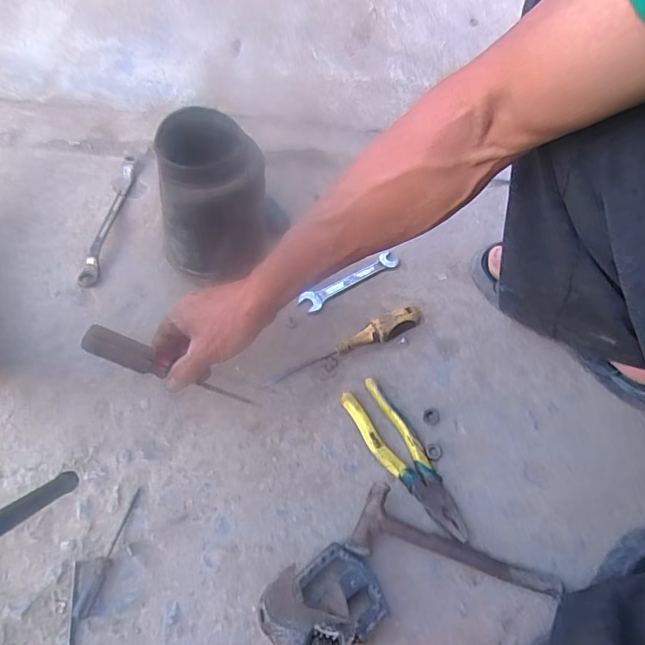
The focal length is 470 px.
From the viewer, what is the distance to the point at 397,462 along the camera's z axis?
528mm

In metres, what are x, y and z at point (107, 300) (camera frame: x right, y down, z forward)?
(-0.281, -0.029, 0.614)

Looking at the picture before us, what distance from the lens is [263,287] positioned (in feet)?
1.39

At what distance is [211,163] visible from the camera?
0.51 meters

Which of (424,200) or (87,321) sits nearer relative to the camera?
(424,200)

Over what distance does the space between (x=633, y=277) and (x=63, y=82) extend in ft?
2.75

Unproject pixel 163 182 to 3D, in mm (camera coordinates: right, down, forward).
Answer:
(-171, -151, 503)

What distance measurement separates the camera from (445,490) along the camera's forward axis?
527mm

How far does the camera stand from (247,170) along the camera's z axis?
529 mm

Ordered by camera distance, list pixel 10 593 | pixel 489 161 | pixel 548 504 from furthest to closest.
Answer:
pixel 548 504, pixel 10 593, pixel 489 161

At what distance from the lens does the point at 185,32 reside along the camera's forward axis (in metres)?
0.77

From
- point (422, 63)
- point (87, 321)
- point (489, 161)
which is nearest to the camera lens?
point (489, 161)

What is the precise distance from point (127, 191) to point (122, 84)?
201 millimetres

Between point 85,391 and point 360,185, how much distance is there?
1.326ft

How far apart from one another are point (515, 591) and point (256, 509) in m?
0.28

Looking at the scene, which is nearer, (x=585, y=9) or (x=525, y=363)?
(x=585, y=9)

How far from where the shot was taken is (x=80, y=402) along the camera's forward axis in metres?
0.55

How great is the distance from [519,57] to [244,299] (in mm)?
278

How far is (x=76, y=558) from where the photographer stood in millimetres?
482

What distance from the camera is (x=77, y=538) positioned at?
49.1 centimetres

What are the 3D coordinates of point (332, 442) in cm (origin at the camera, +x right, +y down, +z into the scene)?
(1.1, 13.9, 55.2)

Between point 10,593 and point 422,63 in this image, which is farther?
point 422,63

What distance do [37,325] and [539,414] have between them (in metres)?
0.64
